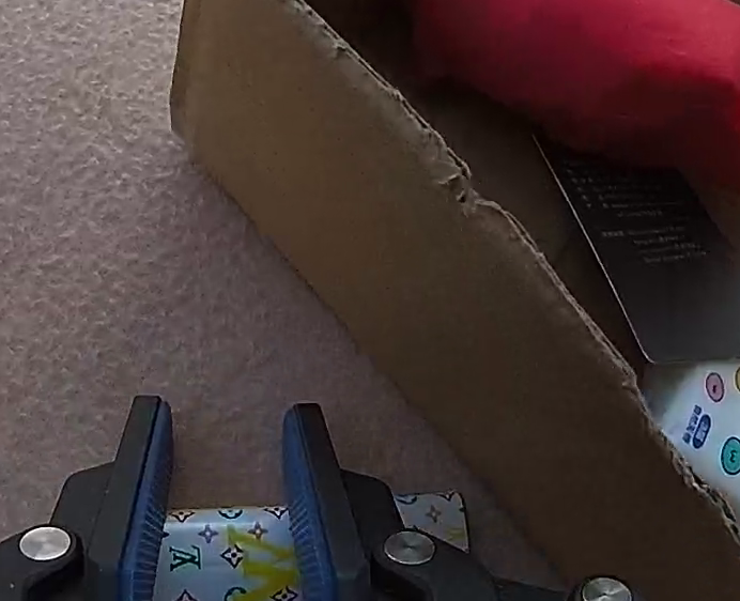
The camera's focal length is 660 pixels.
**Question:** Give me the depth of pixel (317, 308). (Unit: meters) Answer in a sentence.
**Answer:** From the lens, pixel (317, 308) is about 0.144 m away.

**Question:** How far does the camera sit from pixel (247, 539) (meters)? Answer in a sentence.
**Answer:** Pixel (247, 539) has a depth from the camera of 0.105 m.

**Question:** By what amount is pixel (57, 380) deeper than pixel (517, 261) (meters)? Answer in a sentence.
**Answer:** The depth gap between pixel (517, 261) and the farther pixel (57, 380) is 0.034 m.

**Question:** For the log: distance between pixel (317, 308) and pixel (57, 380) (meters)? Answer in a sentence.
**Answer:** In the real scene, pixel (317, 308) and pixel (57, 380) are separated by 0.057 m, point to point.

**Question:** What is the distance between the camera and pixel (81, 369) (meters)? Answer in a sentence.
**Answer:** The distance from the camera to pixel (81, 369) is 0.122 m.

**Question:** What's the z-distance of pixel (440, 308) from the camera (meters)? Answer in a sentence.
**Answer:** From the viewpoint of this photo, pixel (440, 308) is 0.107 m away.

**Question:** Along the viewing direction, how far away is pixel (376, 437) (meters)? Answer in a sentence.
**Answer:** Along the camera's viewing axis, pixel (376, 437) is 0.139 m out.

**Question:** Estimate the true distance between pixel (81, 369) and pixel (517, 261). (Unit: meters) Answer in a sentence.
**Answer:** A string stretched from pixel (81, 369) to pixel (517, 261) would measure 0.087 m.

